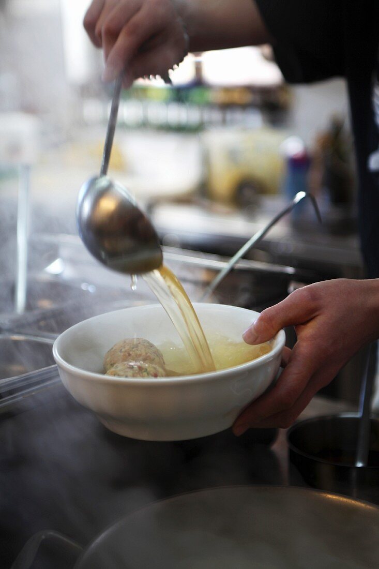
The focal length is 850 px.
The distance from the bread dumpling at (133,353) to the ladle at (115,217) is 125 mm.
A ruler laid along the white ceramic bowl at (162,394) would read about 181 mm.
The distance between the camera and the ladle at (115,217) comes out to 776 mm.
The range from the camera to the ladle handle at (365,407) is 851 mm.
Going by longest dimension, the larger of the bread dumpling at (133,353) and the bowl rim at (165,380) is the bowl rim.
